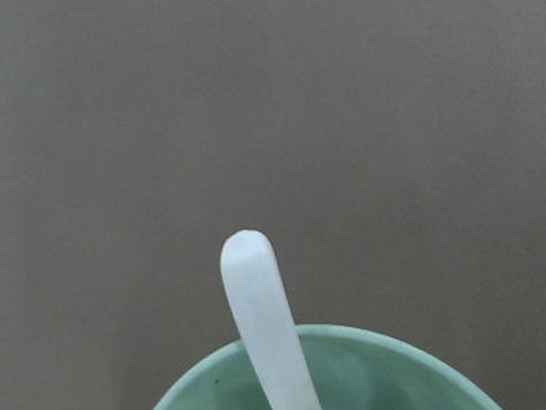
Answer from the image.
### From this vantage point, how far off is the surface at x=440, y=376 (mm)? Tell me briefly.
196 mm.

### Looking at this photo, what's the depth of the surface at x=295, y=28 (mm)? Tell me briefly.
268 mm from the camera.

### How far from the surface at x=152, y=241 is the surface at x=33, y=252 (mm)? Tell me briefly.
About 60 mm apart.

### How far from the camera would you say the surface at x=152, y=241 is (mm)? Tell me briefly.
270 mm, roughly.

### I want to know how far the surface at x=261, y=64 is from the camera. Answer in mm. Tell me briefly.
About 269 mm.

